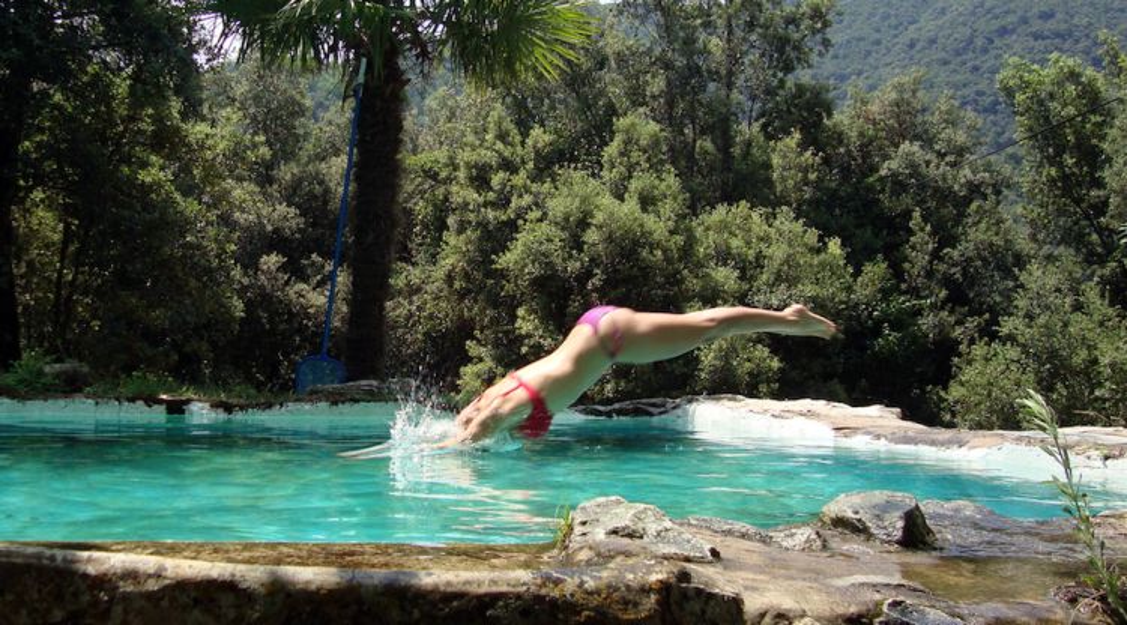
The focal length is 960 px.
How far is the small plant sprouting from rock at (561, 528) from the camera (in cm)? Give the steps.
Endpoints: (567, 505), (560, 551)
Actual size ≈ 20.1 cm
Apparent size = √((567 − 560)² + (551 − 505)²) = 47 px
Distance from the camera = focal length × actual size ÷ apparent size = 960 × 20.1 ÷ 47 = 410.6 cm
